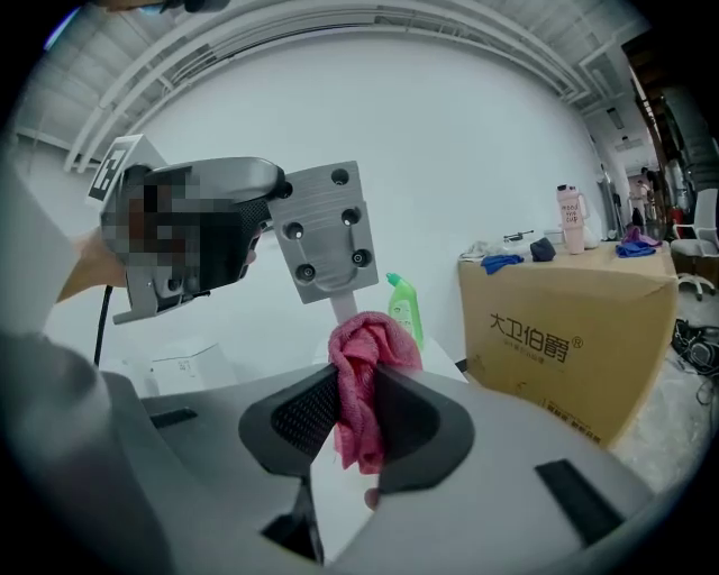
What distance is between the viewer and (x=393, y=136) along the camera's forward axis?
648mm

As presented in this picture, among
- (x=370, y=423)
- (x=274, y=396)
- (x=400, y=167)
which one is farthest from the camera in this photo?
(x=400, y=167)

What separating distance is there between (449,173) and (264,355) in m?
1.266

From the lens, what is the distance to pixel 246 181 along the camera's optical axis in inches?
3.21

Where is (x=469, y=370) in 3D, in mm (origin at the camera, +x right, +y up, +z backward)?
(616, -480, -800)

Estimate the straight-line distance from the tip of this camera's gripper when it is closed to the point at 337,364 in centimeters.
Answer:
1.1

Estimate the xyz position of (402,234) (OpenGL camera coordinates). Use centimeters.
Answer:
(18.9, 22.0, -71.1)

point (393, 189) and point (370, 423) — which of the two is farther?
point (393, 189)

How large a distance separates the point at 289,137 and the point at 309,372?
0.952 m

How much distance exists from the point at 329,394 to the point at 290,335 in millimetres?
716

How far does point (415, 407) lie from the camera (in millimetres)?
66

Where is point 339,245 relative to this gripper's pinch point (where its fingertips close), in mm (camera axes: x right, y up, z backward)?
(-6, 79, -2)

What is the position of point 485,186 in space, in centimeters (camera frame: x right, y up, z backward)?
(67.0, 51.9, -70.4)

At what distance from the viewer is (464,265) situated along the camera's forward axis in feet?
2.276

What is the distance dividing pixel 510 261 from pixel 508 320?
21.0 cm

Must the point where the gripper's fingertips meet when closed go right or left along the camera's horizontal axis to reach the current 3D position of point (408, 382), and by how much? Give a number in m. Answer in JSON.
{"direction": "right", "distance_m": 0.032}

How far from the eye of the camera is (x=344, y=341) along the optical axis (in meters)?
0.105

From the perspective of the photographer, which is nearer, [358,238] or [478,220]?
[358,238]

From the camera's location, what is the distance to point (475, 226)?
0.727 metres

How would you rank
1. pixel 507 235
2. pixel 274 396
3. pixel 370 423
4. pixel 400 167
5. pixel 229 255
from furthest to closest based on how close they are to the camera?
pixel 507 235
pixel 400 167
pixel 229 255
pixel 370 423
pixel 274 396

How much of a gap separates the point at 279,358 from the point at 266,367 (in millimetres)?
97

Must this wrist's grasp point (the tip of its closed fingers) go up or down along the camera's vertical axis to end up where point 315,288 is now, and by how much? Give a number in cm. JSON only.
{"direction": "up", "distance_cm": 5.1}

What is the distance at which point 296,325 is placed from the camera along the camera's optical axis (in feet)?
2.354

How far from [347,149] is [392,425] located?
89.0 cm

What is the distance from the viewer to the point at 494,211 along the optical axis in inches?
28.49

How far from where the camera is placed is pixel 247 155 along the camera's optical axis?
0.603 m
